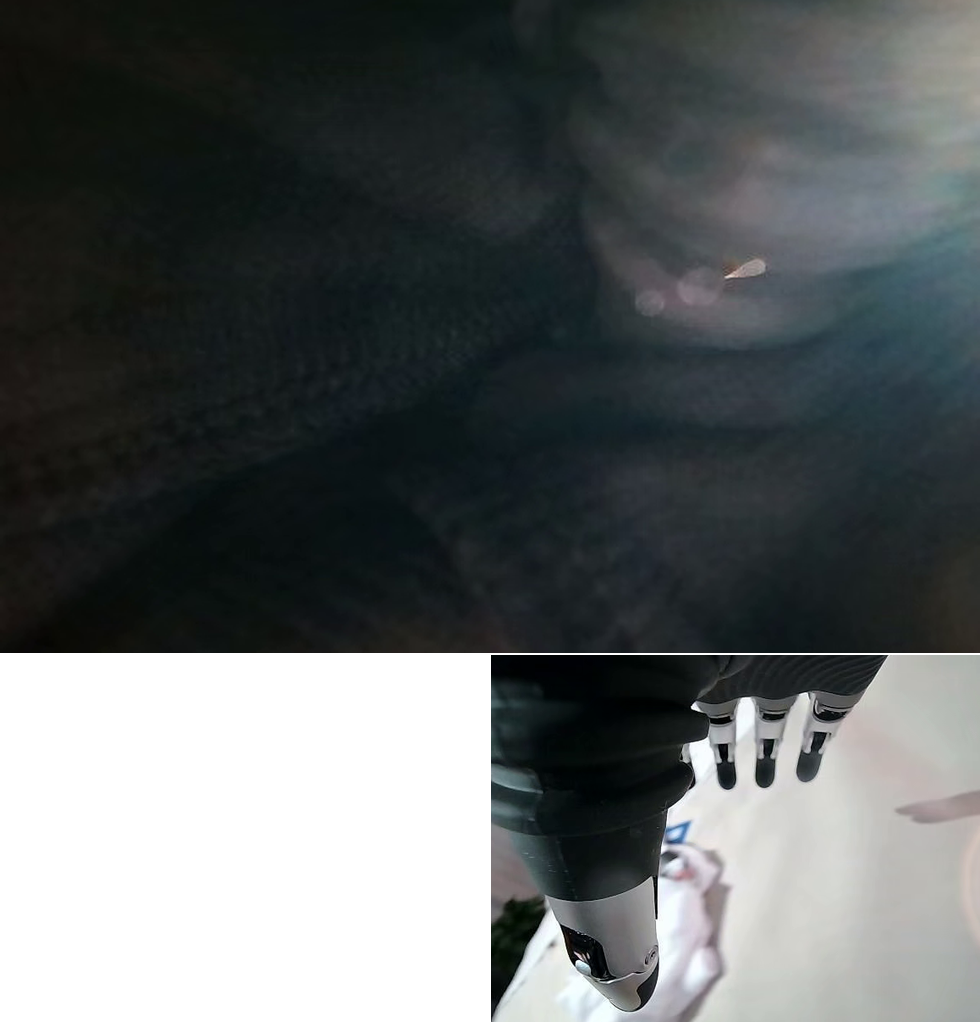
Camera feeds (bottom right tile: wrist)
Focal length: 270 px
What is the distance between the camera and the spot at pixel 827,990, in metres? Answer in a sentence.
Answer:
In this image, the depth of the spot at pixel 827,990 is roughly 0.199 metres.
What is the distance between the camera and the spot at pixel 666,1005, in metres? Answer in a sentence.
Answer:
In this image, the depth of the spot at pixel 666,1005 is roughly 0.235 metres.
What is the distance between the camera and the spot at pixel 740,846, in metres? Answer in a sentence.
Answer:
In this image, the depth of the spot at pixel 740,846 is roughly 0.311 metres.
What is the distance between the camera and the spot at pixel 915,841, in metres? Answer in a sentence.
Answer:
In this image, the depth of the spot at pixel 915,841 is roughly 0.201 metres.
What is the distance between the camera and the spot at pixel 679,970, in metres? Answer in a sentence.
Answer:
In this image, the depth of the spot at pixel 679,970 is roughly 0.235 metres.
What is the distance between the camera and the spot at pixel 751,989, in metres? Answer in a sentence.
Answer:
In this image, the depth of the spot at pixel 751,989 is roughly 0.225 metres.
